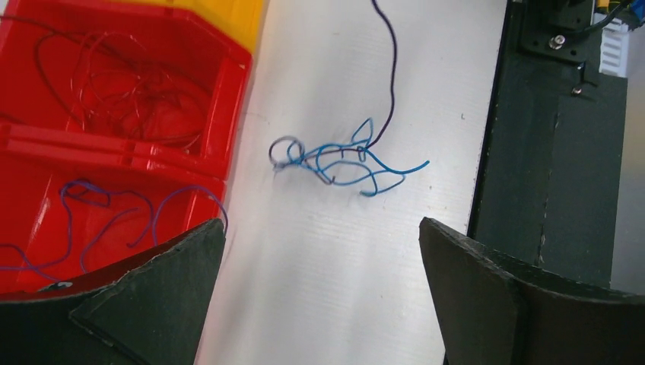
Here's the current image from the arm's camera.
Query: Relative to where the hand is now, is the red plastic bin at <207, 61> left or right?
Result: Left, that's it.
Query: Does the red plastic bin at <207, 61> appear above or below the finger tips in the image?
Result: The red plastic bin at <207, 61> appears above the finger tips in the image.
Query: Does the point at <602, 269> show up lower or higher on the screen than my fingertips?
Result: In the picture, the point at <602, 269> appears lower than the fingertips.
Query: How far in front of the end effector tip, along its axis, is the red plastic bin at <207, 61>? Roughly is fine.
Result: About 8 in, forward only.
